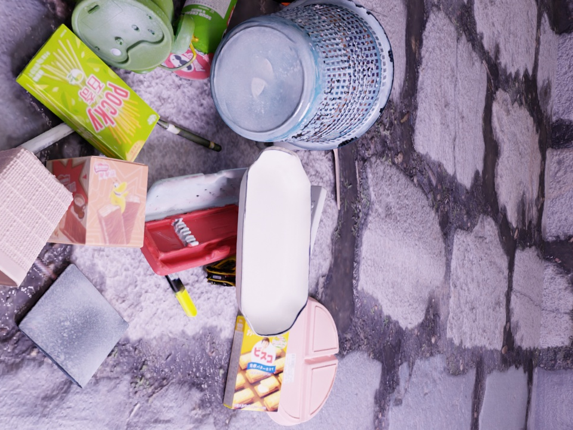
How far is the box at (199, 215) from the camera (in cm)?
74.4
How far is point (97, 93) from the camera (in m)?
0.622
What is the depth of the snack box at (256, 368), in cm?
86.0
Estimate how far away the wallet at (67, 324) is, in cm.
64.6
